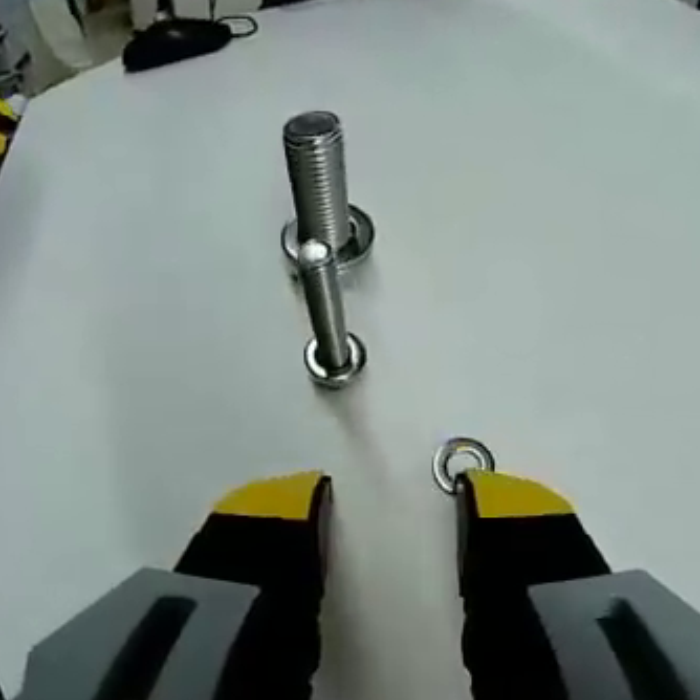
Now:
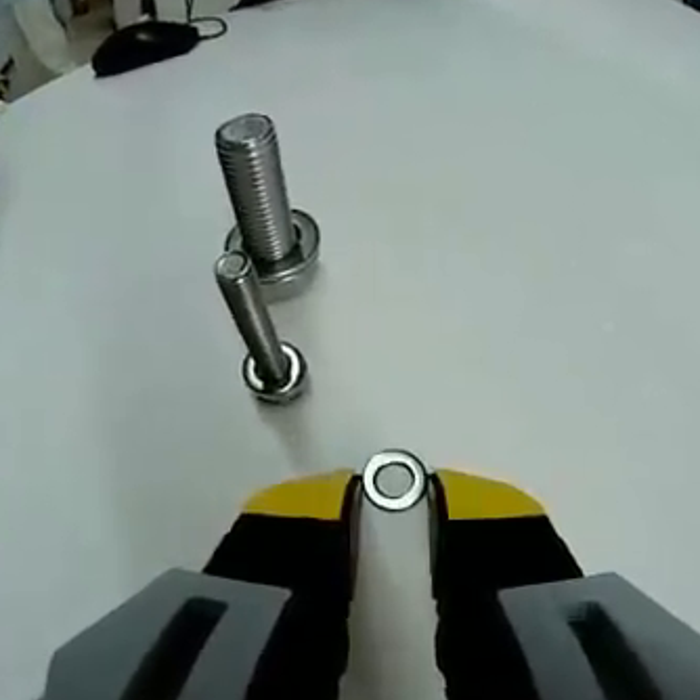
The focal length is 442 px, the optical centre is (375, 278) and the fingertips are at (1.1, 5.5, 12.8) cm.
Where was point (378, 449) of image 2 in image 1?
[445, 438]
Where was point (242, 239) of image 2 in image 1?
[298, 233]
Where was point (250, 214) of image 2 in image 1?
[310, 208]
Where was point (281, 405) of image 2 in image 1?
[340, 391]
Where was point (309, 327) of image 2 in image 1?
[361, 318]
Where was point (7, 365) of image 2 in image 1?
[43, 354]
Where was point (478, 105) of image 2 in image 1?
[513, 110]
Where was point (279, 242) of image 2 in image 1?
[337, 235]
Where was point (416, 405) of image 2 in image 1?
[467, 393]
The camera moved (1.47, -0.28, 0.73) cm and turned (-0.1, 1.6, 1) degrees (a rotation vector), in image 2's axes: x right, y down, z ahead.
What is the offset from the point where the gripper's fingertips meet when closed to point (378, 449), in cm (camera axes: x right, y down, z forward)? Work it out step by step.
Same point in image 1: (445, 438)
Lens distortion: too large to triangulate
Estimated depth ~ 12.7 cm
Right of the camera ~ 0.1 cm
Down from the camera ~ 5.2 cm
From the fingertips = (right, down, depth) - fingertips = (0.1, 5.2, 12.7) - (1.1, 5.5, 12.8) = (-1.0, -0.3, -0.1) cm
Between the fingers? yes
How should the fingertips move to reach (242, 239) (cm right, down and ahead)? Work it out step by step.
Same point in image 1: (298, 233)
Lens distortion: too large to triangulate
Estimated depth ~ 15.5 cm
Right of the camera ~ -4.9 cm
Down from the camera ~ -1.4 cm
From the fingertips = (right, down, depth) - fingertips = (-4.9, -1.4, 15.5) - (1.1, 5.5, 12.8) = (-6.0, -6.9, 2.7) cm
Between the fingers? no
